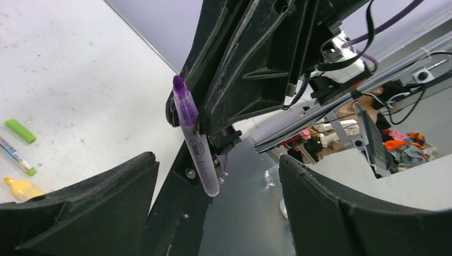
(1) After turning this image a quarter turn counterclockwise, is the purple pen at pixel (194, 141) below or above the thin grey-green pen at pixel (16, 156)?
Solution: Above.
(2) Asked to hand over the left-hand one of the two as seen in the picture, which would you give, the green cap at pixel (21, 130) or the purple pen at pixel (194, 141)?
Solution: The green cap.
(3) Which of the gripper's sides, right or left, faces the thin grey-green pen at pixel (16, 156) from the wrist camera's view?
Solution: Left.
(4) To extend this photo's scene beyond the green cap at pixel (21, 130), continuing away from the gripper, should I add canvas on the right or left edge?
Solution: Left.
